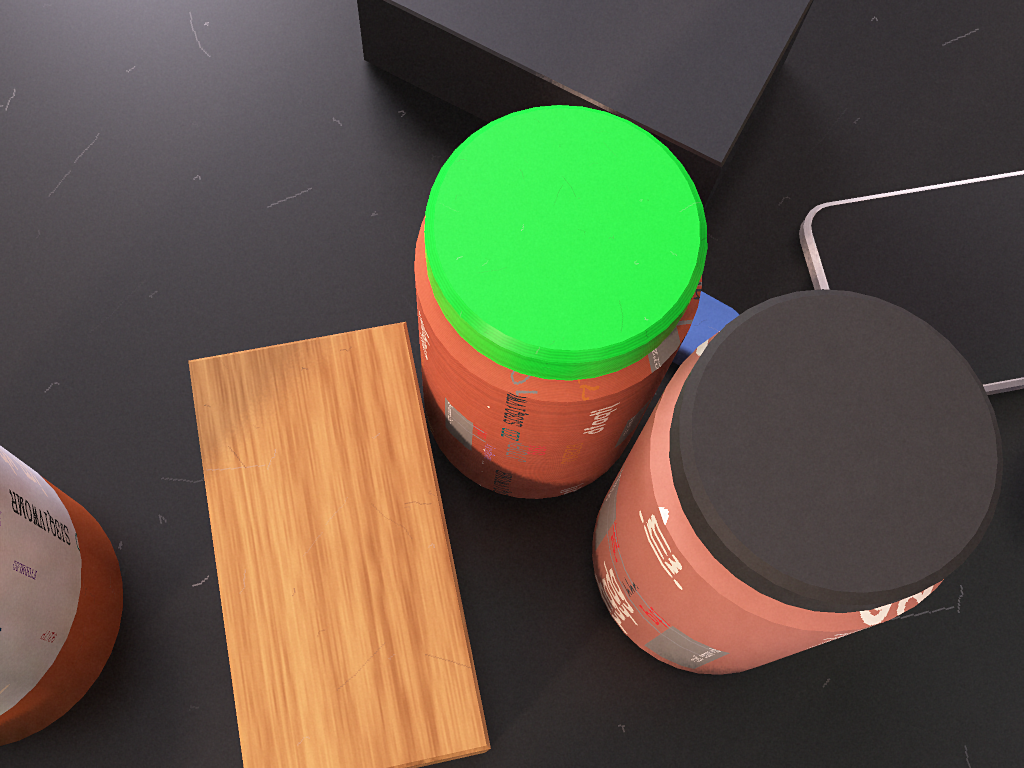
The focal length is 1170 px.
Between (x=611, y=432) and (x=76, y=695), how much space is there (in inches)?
6.41

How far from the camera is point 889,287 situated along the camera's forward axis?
1.205 feet

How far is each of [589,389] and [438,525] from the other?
62mm

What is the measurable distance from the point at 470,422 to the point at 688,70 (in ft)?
0.445

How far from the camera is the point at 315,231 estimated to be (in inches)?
14.68

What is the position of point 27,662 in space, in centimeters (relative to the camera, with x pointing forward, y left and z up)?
(27.4, 11.3, -6.5)

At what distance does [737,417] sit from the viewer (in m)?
0.223

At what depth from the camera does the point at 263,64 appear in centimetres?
39.1

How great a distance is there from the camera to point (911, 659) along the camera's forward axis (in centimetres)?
33.9

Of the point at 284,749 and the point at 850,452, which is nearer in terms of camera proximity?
the point at 850,452

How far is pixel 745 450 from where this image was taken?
22.1cm

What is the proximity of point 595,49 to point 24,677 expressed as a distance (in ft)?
0.763

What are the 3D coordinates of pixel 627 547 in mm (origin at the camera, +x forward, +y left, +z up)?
(279, -27, -39)

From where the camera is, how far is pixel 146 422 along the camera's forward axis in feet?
1.149

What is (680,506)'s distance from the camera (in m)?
0.234

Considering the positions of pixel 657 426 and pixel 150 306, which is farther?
pixel 150 306

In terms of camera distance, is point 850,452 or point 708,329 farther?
point 708,329

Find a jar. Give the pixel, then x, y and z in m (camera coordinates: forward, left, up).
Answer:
(553,294), at (0.240, -0.009, 0.018)
